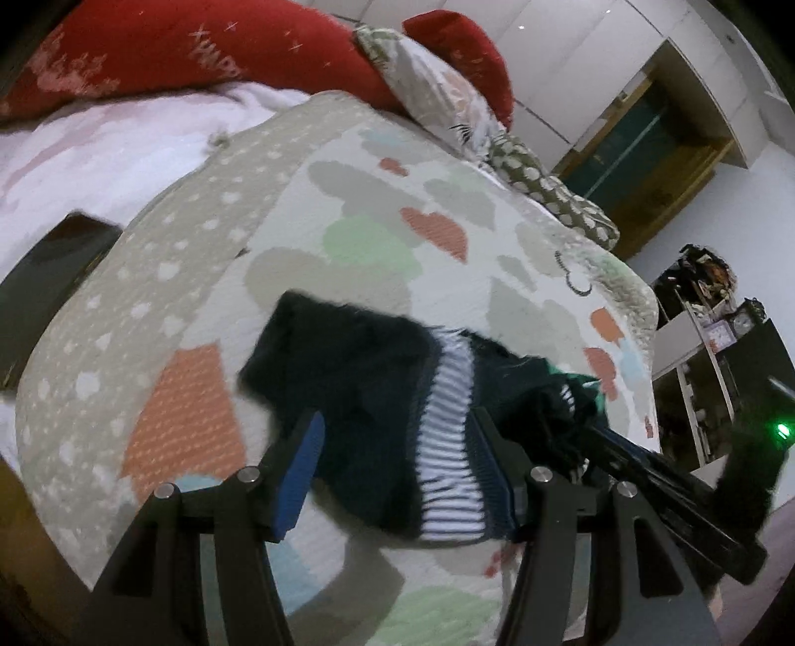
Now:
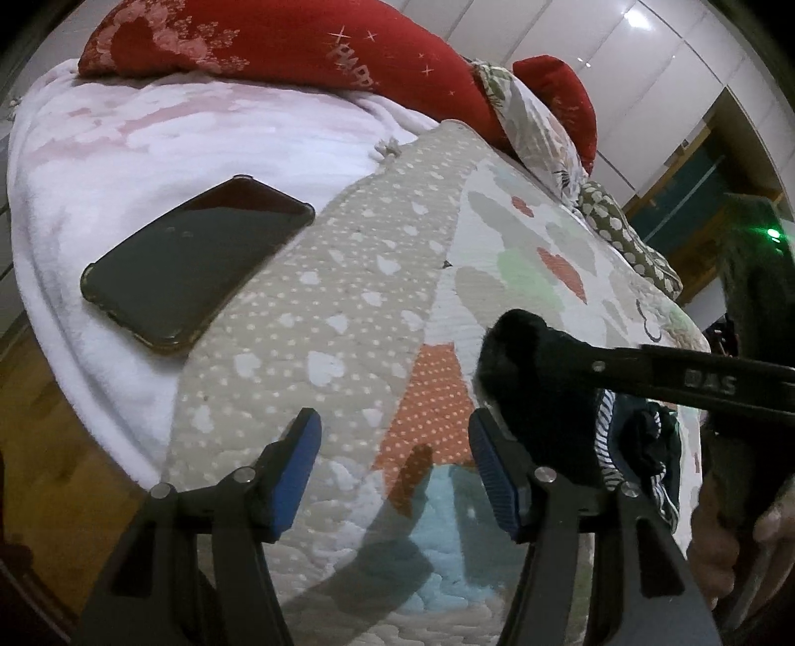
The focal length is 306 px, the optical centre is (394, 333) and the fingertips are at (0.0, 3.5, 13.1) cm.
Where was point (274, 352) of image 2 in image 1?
[58, 377]
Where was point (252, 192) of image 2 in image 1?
[76, 228]
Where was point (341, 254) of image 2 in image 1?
[127, 270]
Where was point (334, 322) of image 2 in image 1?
[101, 342]
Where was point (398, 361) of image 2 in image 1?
[145, 371]
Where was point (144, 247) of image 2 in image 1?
out of view
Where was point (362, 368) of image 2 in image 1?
[113, 382]
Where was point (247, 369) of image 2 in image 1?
[44, 393]
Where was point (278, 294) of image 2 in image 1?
[68, 324]
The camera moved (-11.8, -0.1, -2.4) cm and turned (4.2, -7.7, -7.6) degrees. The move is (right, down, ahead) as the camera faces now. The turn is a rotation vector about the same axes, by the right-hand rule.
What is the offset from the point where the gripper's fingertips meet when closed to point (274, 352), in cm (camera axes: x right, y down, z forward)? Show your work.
Same point in image 1: (58, 377)
Lens distortion: too large to triangulate
Depth by eye ≈ 13.3 cm
Right of the camera ≈ -5.6 cm
Down from the camera ≈ 0.9 cm
From the fingertips = (right, down, depth) - fingertips = (-5.6, 0.9, 13.3) - (0.0, 3.5, 13.1) = (-5.6, -2.6, 0.2) cm
Is that point where the fingertips would close? no
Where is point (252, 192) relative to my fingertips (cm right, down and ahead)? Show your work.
Same point in image 1: (76, 228)
Lens distortion: too large to triangulate
Depth by eye ≈ 19.1 cm
Right of the camera ≈ -10.5 cm
Down from the camera ≈ -10.4 cm
From the fingertips = (right, down, depth) - fingertips = (-10.5, -10.4, 19.1) - (0.0, 3.5, 13.1) = (-10.5, -13.9, 6.0) cm
Is that point where the fingertips would close? no
